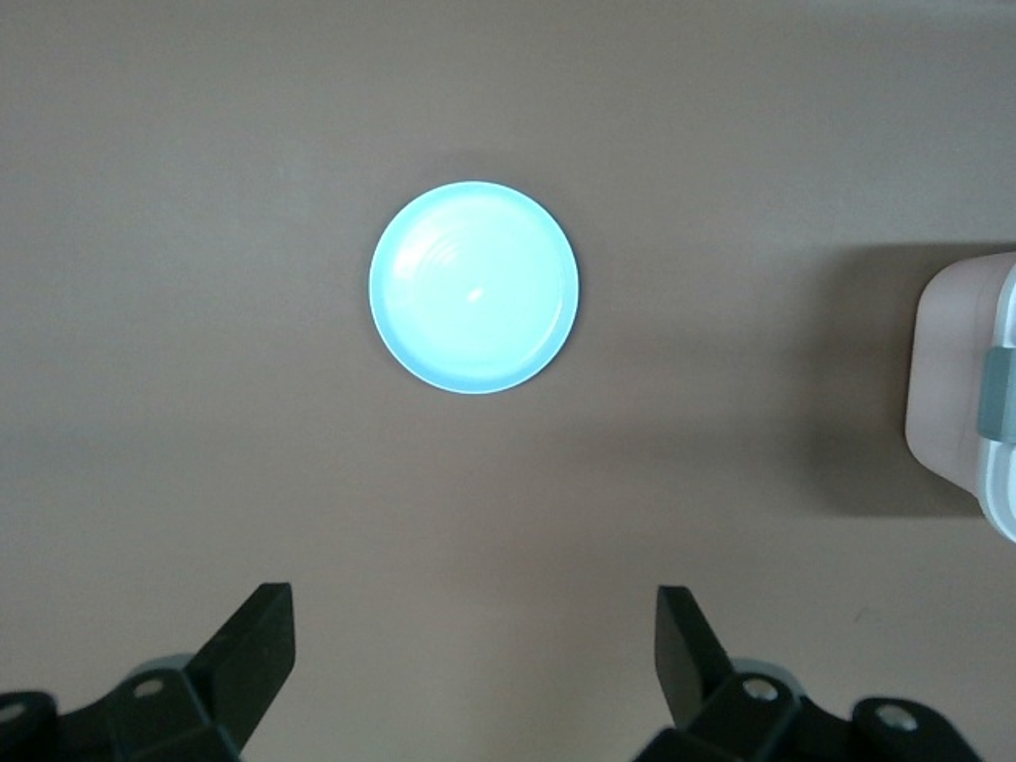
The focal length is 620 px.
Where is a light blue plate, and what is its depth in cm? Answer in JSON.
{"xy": [473, 284], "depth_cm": 55.3}
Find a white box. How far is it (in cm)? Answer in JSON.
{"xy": [962, 388], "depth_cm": 47.6}
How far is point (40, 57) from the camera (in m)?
0.530
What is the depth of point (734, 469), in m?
0.586
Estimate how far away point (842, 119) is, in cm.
53.5
